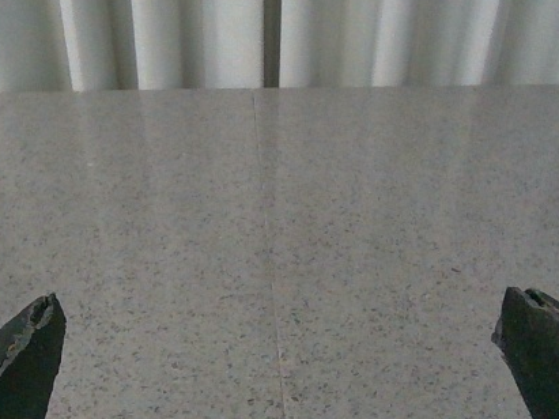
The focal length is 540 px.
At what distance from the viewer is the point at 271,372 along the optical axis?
0.987 feet

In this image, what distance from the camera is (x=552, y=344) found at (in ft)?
0.300

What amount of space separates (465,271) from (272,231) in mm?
137

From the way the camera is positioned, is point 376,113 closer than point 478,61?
Yes

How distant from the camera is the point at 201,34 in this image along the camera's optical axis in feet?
2.225

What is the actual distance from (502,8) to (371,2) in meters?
0.157

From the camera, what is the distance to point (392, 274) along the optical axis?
377 millimetres

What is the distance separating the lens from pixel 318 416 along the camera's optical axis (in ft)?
0.915

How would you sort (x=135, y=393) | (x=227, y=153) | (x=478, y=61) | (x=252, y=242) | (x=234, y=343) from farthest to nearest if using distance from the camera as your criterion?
1. (x=478, y=61)
2. (x=227, y=153)
3. (x=252, y=242)
4. (x=234, y=343)
5. (x=135, y=393)

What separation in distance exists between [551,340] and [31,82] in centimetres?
72.2

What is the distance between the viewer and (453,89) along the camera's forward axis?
0.689 metres

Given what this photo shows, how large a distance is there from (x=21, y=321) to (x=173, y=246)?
0.310m

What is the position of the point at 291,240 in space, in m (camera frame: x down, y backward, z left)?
(0.022, -0.405, -0.008)

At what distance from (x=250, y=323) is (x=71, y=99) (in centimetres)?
42.7

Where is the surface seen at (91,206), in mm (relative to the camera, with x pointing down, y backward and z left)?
(-3, -433, 154)

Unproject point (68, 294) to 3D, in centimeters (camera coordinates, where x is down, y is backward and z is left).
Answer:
(5.6, -34.2, 13.7)

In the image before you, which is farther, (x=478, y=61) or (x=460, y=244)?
(x=478, y=61)

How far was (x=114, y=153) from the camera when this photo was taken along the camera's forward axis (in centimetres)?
51.3

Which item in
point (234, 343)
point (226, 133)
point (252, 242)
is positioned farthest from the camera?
point (226, 133)

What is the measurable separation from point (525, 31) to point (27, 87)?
650 mm

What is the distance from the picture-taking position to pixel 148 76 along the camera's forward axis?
676 mm

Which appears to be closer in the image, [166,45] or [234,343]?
[234,343]

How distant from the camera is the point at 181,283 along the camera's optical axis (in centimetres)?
35.7
